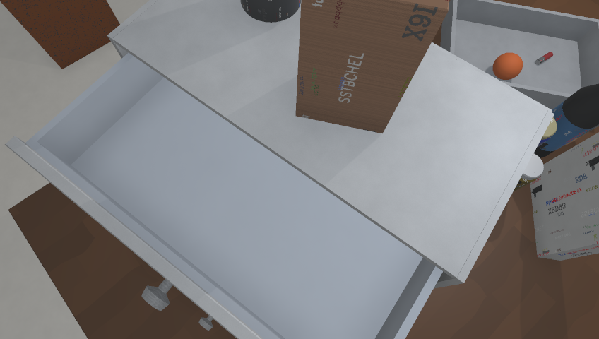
the ball at x=507, y=66 vs pixel x=229, y=63 nearer ... pixel x=229, y=63
which farther pixel x=476, y=131 vs pixel x=516, y=11 ... pixel x=516, y=11
depth reading for pixel x=550, y=42 (millimeters) ... 1005
closest to lens, pixel x=115, y=272 or pixel x=95, y=76 ... pixel x=115, y=272
depth reading for pixel x=477, y=23 (millimeters) ... 1020
3D dist pixel x=229, y=63 to pixel x=95, y=76 (millimeters) ... 1668
the ball at x=507, y=66 to pixel x=476, y=131 straight line (millimeters) ... 658
